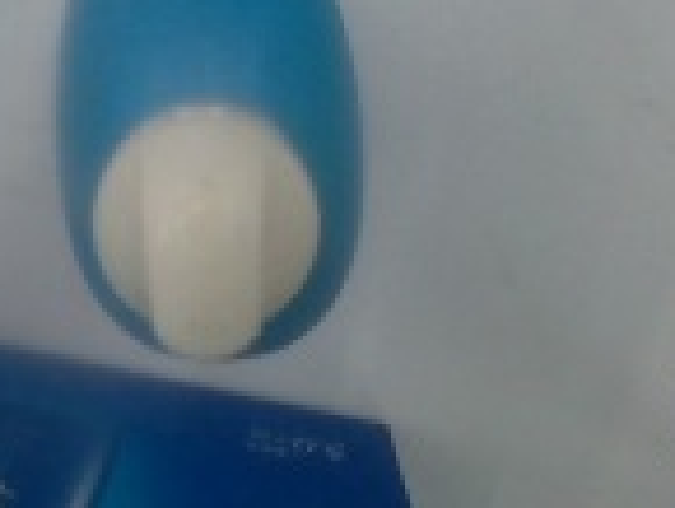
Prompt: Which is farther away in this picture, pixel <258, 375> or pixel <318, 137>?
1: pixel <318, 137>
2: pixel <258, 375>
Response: 2

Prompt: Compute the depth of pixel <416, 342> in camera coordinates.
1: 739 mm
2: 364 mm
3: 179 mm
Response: 2

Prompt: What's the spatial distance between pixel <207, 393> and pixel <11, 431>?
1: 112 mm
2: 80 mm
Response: 2

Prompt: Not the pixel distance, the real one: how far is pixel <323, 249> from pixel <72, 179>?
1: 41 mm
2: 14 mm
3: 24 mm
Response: 1

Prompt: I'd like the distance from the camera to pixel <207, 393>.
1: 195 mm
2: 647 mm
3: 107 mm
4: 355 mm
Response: 4

